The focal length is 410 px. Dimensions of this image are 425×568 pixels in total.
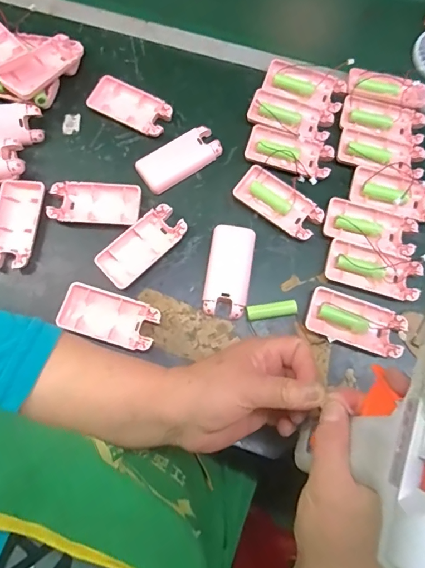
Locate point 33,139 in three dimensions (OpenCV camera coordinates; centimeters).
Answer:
(-20.1, -16.3, 45.0)

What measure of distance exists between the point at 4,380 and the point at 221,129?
0.334 meters

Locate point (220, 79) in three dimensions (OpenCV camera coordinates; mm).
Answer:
(9, -248, 475)

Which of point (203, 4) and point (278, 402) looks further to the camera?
point (203, 4)

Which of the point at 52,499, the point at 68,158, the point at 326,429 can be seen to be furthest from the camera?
the point at 68,158

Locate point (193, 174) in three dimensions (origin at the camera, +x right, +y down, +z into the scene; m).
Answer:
(-0.022, -0.124, 0.453)

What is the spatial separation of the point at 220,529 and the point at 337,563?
23.5cm

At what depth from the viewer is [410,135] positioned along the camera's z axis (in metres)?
0.458

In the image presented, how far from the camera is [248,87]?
1.539 ft

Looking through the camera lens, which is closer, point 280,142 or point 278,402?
point 278,402

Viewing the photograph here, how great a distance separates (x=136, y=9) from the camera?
1.809ft

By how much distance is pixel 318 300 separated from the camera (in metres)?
0.415

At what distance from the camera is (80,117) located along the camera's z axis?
0.470 metres

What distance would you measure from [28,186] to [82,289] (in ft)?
0.438

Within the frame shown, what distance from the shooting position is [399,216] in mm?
434

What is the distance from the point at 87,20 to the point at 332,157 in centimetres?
35.8

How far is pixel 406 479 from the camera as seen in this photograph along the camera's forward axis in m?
0.215

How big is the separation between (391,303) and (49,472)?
330 mm

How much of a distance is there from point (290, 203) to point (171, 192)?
0.132 m

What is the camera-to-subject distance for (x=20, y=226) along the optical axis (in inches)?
17.42

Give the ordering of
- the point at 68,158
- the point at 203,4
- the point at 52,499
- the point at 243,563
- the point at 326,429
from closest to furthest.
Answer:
the point at 52,499 < the point at 326,429 < the point at 68,158 < the point at 203,4 < the point at 243,563

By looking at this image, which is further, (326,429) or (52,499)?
(326,429)

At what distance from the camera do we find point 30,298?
0.427 meters
